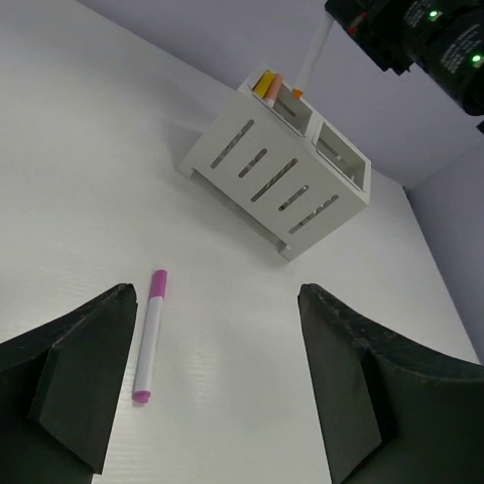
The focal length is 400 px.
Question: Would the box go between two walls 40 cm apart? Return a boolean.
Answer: true

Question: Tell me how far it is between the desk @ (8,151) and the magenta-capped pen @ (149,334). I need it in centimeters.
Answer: approx. 21 cm

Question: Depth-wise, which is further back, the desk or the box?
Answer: the box

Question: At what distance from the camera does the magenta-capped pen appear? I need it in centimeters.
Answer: approx. 34 cm

